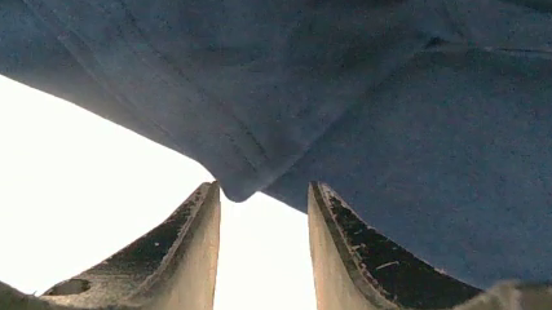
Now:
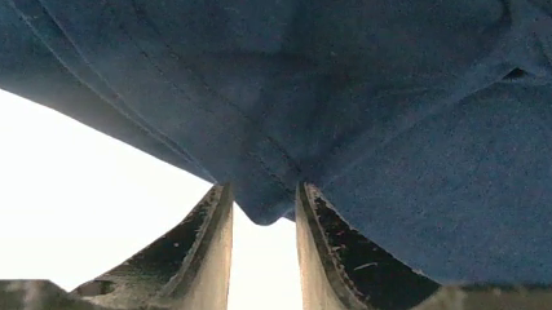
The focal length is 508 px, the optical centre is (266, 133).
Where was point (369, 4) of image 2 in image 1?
out of view
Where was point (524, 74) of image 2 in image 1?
[442, 42]
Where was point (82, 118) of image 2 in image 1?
[90, 106]
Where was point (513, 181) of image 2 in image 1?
[461, 150]
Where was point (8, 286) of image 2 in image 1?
on the gripper
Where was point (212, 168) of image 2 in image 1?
[190, 144]
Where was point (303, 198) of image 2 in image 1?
on the gripper
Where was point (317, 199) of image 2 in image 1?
on the gripper
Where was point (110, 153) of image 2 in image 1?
[114, 137]
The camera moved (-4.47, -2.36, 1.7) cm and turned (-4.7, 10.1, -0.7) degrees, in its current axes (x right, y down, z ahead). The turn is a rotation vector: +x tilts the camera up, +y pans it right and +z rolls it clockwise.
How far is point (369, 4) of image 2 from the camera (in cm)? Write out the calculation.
Same point in image 1: out of view, so can't triangulate
Estimated depth ≈ 15.0 cm
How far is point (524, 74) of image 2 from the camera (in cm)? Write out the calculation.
Same point in image 1: (442, 42)
Lens distortion: small
With the camera's turn undone = (442, 42) rotated by (4.7, -10.1, 0.7) degrees = (350, 5)
Parallax in x = 350 - 524 = -174 px
Pixels from centre = 350 - 266 = 84 px
Depth = (focal length * move right - pixels from centre * move ahead) / parallax = (508 * (-4.47) - 84 * 1.7) / (-174) = (-2270.76 - 142.8) / (-174) = -2413.56 / (-174) = 13.9 cm
